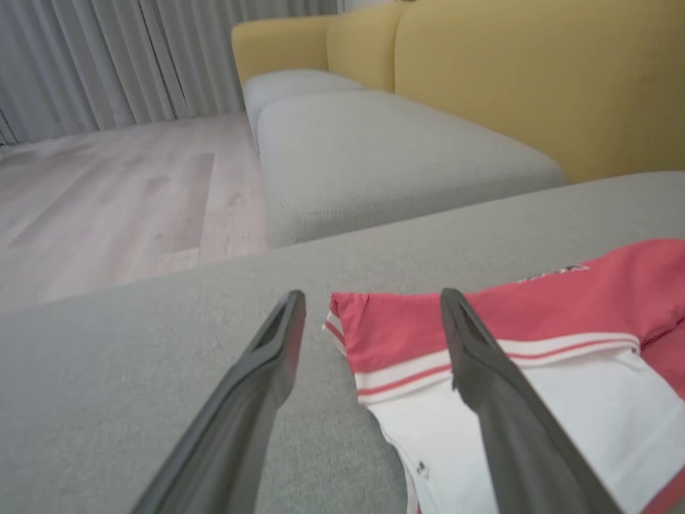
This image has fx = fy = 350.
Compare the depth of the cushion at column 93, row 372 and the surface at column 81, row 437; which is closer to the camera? surface at column 81, row 437
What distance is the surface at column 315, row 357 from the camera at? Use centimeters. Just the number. 23.1
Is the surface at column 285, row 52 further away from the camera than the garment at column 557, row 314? Yes.
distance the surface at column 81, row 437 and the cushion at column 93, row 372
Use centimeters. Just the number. 5.6
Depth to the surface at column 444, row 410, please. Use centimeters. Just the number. 16.9
